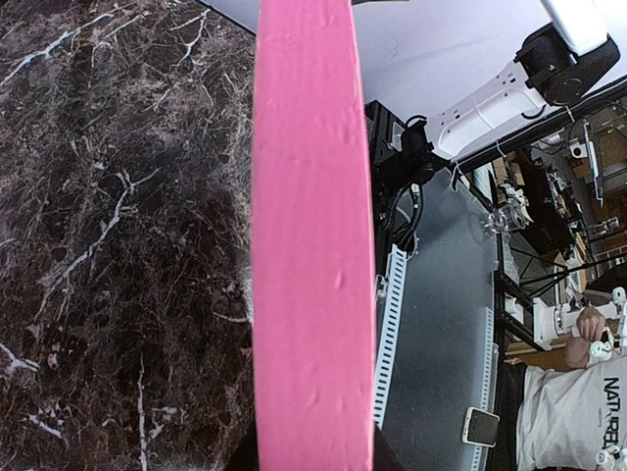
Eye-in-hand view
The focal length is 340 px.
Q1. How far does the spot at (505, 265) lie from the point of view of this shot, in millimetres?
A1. The spot at (505, 265) is at a depth of 871 millimetres.

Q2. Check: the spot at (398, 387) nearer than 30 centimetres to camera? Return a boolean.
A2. false

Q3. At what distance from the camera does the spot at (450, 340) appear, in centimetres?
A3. The depth of the spot at (450, 340) is 61.6 centimetres.

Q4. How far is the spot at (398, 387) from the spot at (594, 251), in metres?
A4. Taking depth into account, the spot at (398, 387) and the spot at (594, 251) are 4.355 metres apart.

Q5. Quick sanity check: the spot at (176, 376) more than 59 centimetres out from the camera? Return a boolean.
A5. false

